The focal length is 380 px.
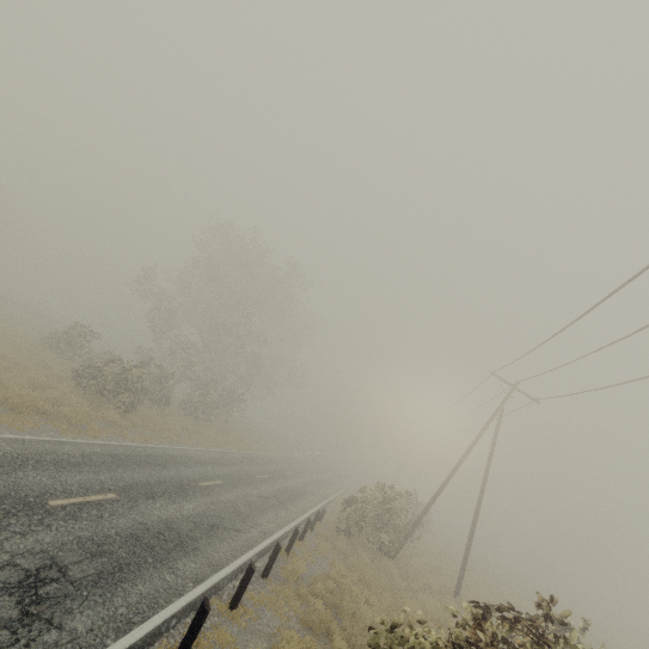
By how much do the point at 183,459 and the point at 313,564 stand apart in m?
7.68

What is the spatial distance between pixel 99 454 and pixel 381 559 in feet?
46.6

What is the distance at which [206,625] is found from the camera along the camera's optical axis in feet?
24.3

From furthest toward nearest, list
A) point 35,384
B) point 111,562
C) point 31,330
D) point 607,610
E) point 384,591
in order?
point 607,610 > point 31,330 > point 35,384 > point 384,591 > point 111,562

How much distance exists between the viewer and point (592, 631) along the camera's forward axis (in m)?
31.5

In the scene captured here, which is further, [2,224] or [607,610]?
[607,610]

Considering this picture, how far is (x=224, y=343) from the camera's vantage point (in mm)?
32947

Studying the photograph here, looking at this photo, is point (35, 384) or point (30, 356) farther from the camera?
point (30, 356)

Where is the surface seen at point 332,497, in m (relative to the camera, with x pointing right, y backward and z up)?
(0.60, -29.81, -13.76)

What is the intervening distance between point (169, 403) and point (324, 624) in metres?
22.0

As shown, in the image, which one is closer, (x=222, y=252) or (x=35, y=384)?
(x=35, y=384)

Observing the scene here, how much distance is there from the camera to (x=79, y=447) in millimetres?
12451

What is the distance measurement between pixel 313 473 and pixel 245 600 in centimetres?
2890

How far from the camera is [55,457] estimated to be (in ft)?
35.1

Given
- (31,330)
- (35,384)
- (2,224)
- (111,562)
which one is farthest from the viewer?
(2,224)

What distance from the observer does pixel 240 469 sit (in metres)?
21.8

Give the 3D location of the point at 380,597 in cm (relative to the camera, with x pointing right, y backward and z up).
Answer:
(199, -1347, -980)

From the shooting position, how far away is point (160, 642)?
6332 millimetres
